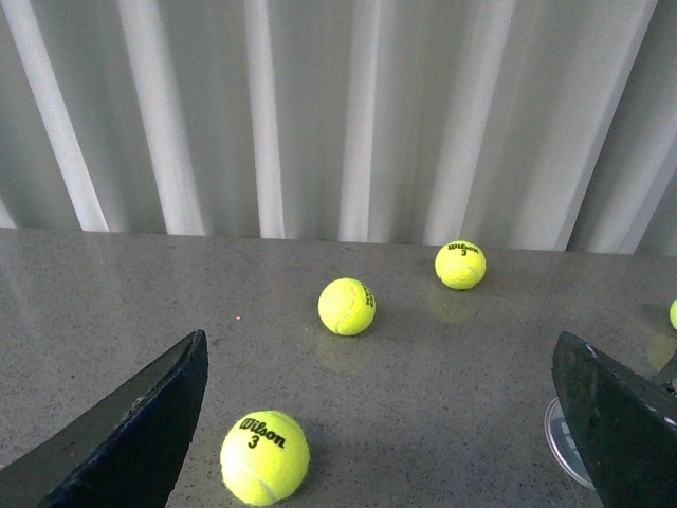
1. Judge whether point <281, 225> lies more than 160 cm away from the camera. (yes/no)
No
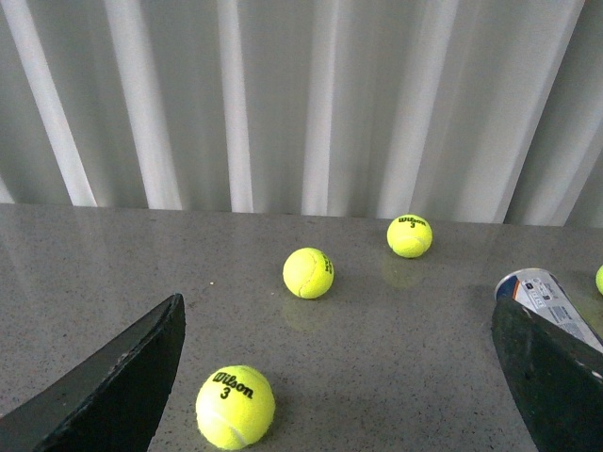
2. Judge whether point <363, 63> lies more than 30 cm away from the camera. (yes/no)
Yes
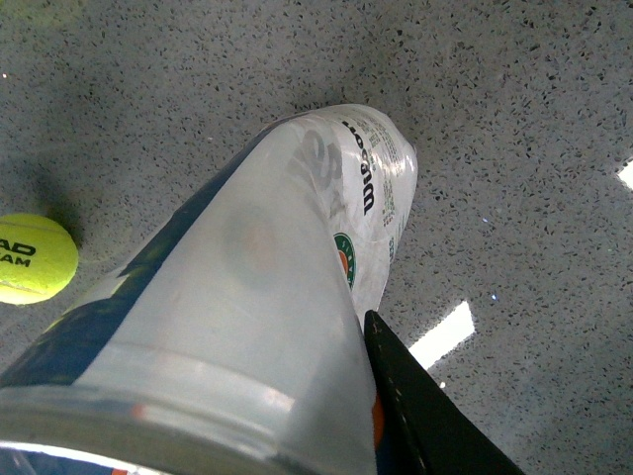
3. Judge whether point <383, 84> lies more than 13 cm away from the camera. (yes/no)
Yes
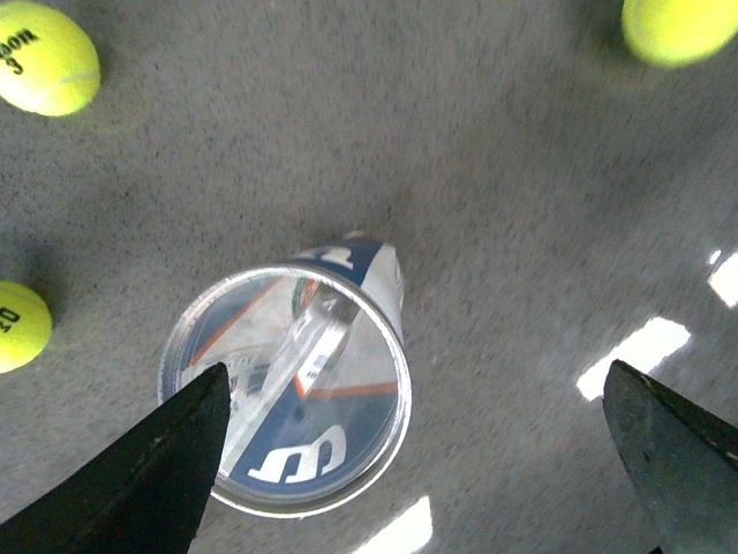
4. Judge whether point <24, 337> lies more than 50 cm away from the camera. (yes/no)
No
